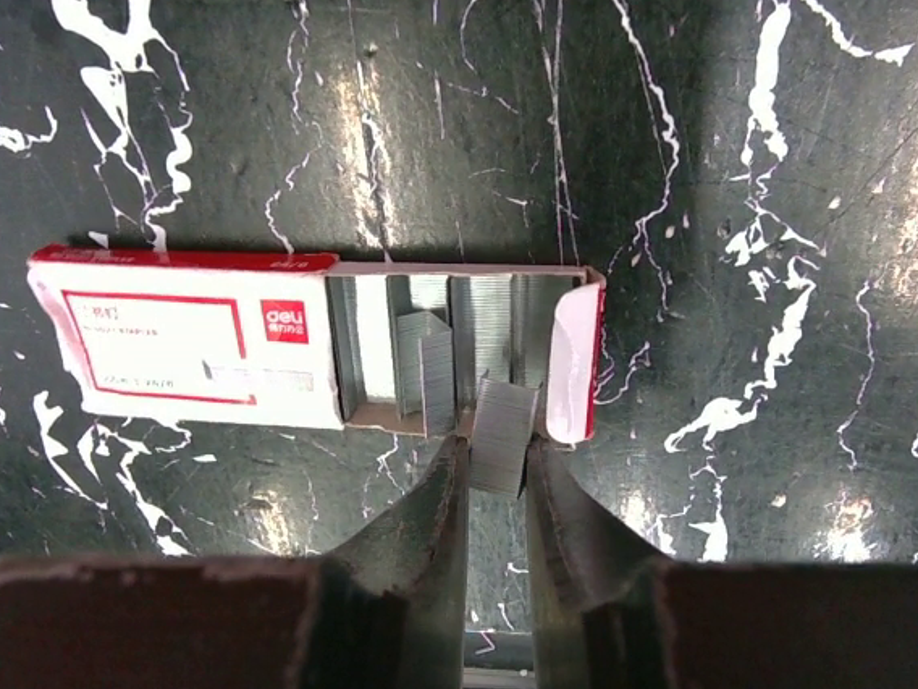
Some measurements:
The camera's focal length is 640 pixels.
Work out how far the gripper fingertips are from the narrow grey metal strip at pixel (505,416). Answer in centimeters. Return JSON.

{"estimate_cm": 1.5}

